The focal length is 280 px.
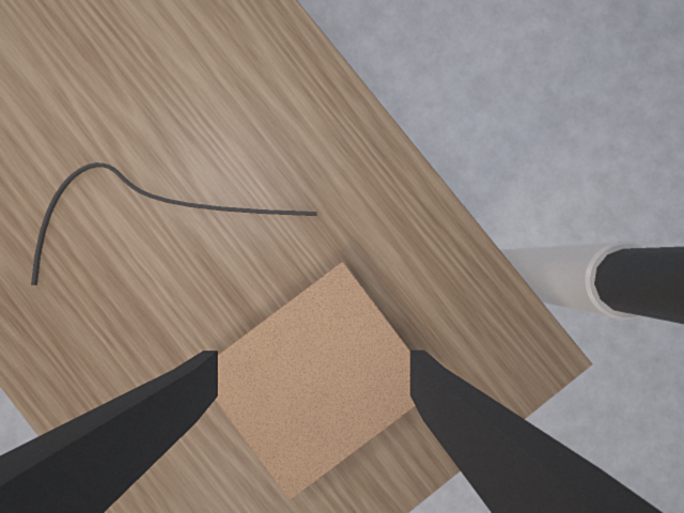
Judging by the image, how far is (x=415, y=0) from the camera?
1.028 m

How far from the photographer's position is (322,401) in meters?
0.314

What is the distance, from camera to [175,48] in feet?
1.144

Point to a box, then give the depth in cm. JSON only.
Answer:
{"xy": [315, 381], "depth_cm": 31.4}

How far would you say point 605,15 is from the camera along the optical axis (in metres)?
1.023

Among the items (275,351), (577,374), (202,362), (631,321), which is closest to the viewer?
(202,362)

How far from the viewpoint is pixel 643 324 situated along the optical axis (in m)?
1.011

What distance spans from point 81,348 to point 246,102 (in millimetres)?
363

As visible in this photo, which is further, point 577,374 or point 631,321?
point 631,321

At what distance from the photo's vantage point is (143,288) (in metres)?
0.346

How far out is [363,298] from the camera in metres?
0.315

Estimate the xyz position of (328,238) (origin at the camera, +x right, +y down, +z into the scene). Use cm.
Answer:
(-1.6, -2.2, 34.5)

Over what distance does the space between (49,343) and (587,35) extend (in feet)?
5.509

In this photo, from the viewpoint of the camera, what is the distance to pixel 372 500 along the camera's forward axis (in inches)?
13.46

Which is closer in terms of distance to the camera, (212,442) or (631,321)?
(212,442)

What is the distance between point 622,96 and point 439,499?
158.7 centimetres

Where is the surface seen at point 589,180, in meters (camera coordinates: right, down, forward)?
(0.889, -0.275, 1.017)

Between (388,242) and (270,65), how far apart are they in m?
0.260
